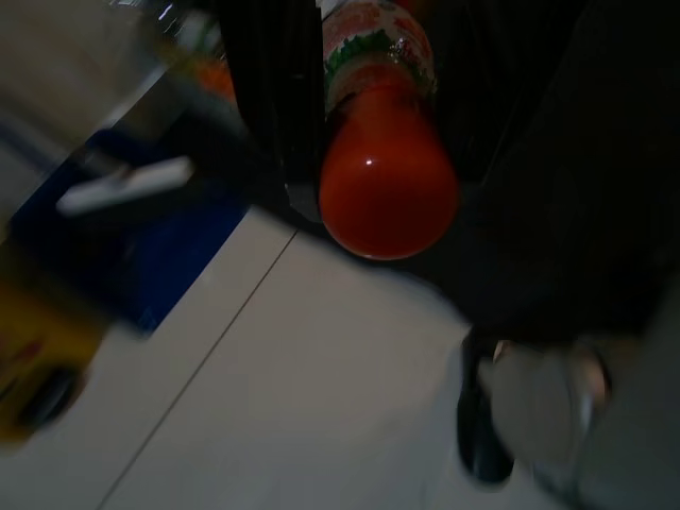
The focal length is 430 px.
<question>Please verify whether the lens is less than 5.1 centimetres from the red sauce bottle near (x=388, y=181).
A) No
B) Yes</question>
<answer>A</answer>
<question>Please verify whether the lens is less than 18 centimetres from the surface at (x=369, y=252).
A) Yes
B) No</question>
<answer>A</answer>
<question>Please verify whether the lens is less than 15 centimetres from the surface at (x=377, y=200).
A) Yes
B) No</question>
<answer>A</answer>
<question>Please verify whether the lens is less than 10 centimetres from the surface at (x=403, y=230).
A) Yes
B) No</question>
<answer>A</answer>
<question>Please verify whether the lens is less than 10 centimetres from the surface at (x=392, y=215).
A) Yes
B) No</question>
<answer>A</answer>
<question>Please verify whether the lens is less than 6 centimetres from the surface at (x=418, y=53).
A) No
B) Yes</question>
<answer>A</answer>
